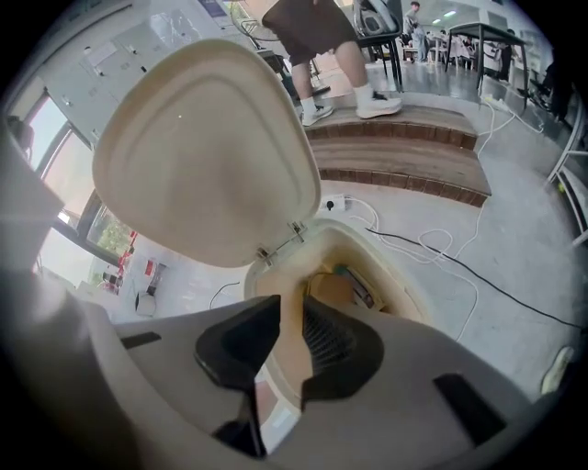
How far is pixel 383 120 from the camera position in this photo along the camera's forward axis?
59.7cm

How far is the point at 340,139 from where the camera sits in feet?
2.660

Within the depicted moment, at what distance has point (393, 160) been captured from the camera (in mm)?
557

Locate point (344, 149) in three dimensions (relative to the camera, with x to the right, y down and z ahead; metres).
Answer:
(0.309, -0.477, 0.740)

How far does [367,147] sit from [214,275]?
125.8 cm

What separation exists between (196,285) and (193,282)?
0.059m

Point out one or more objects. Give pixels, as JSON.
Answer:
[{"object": "trash bin", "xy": [403, 293]}, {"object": "container", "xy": [335, 289]}]

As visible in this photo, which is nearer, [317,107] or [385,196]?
[385,196]

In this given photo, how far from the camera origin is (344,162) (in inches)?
27.12

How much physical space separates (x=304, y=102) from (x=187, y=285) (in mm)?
1664

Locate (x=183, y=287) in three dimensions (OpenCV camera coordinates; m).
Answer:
(-0.917, 0.495, 0.925)

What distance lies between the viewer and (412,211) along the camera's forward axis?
499mm

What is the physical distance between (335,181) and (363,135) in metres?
0.371

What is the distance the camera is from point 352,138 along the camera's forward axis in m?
0.766

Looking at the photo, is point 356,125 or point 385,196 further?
point 356,125

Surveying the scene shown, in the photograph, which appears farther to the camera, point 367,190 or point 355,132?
point 355,132

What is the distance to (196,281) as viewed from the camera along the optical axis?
0.894 m

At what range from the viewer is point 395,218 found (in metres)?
0.523
